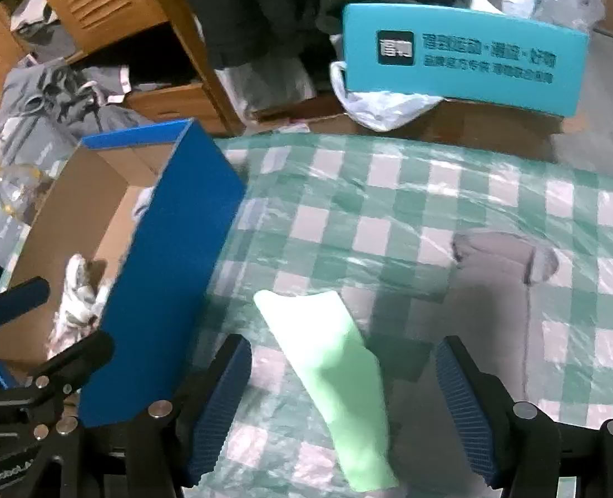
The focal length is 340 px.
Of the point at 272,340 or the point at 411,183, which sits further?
the point at 411,183

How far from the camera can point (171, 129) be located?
11.65 inches

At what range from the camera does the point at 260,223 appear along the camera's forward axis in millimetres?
332

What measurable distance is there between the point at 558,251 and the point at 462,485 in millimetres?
222

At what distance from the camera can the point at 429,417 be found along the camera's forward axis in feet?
0.698

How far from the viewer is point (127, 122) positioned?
35.89 inches

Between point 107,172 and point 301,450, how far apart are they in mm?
421

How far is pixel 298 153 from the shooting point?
14.12 inches

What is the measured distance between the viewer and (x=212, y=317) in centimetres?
30.8

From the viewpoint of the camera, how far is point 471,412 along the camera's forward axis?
0.075 meters

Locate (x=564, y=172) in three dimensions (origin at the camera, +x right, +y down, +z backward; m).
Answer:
(0.252, -0.079, -0.263)

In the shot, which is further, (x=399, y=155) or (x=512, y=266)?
(x=399, y=155)

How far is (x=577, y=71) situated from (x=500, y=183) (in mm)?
256

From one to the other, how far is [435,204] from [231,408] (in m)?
0.272

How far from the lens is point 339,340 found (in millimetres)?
277

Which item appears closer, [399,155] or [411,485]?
[411,485]

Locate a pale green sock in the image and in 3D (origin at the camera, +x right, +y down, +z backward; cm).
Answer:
[341, 385], at (2.7, 11.0, -26.1)

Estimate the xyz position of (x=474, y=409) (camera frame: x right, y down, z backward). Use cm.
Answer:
(4.2, 4.1, -7.3)

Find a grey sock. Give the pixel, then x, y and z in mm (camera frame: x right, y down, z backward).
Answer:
(502, 257), at (144, 6, -223)
